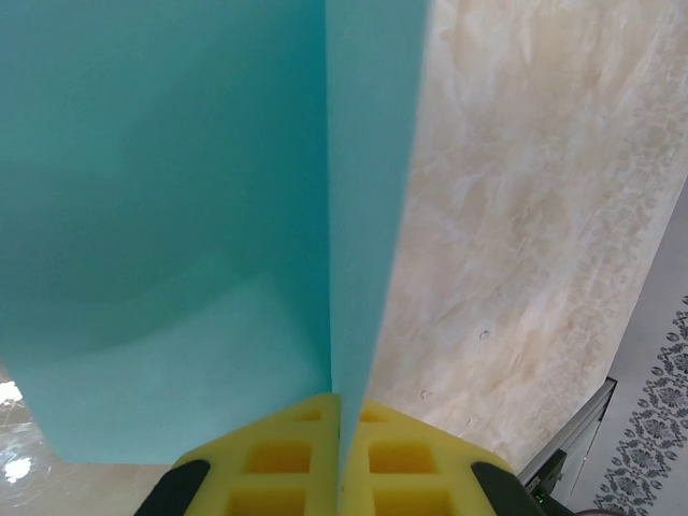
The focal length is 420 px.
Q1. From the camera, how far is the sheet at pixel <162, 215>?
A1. 9.6 centimetres

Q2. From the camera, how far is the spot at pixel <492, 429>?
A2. 31.7 centimetres

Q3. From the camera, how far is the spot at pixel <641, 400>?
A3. 65.9 centimetres

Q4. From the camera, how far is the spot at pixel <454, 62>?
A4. 14.5 centimetres

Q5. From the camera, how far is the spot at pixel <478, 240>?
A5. 20.0 centimetres

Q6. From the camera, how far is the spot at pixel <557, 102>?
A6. 20.7 centimetres

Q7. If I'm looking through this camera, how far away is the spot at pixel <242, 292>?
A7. 11.6 centimetres

